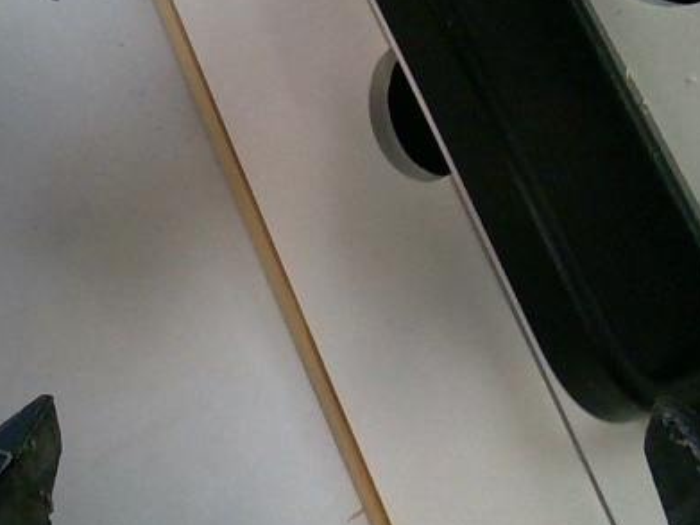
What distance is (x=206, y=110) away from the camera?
295 mm

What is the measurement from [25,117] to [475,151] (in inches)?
7.63

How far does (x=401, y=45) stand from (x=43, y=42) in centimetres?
18.9

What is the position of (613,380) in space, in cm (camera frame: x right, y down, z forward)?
(4.7, 2.1, 13.3)

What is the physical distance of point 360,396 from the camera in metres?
0.263

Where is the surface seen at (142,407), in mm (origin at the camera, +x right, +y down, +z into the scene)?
(-75, 52, 250)

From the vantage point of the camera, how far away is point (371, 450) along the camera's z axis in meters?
0.267

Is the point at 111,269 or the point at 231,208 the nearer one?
the point at 111,269

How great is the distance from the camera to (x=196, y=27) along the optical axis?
0.934 feet

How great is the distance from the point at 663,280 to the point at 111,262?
0.190 m

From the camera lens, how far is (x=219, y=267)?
0.283 metres

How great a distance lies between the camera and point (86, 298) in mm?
252

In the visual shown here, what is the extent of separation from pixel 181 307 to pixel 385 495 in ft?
0.341

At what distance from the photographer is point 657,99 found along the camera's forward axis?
0.485ft

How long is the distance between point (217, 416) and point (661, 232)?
173mm

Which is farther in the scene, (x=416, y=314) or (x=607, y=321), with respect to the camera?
(x=416, y=314)

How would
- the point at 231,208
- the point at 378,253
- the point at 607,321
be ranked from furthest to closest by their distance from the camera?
the point at 231,208 → the point at 378,253 → the point at 607,321

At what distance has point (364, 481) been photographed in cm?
27.6

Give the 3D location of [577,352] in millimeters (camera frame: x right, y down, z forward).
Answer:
(41, 16, 136)

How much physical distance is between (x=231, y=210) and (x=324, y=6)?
104mm

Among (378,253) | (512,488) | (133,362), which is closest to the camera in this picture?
(512,488)

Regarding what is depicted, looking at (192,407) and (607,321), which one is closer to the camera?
(607,321)

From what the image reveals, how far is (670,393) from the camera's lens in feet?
0.448
